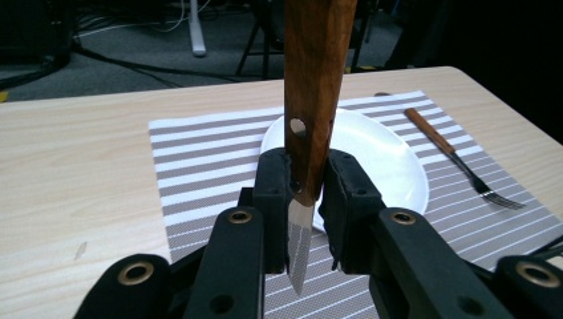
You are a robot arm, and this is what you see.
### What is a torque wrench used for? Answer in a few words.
Tightening bolts to a set torque

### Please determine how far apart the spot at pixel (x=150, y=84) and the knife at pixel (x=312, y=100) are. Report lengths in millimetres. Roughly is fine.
around 1528 mm

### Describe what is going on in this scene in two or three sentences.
A black two-fingered gripper is holding a knife by its wooden handle, with the blade pointing down, above a table setting. On the light wooden table there is a white plate on a placemat, with a fork to the right. Cables and dark furniture legs can be seen on the floor behind the table.

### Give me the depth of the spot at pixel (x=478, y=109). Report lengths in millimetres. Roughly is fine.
around 506 mm

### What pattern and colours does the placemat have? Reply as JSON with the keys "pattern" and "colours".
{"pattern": "stripes", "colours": ["grey", "white"]}

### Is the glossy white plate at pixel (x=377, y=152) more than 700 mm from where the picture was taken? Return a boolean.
false

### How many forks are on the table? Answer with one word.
One

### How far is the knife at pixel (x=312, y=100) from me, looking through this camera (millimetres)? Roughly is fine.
around 79 mm

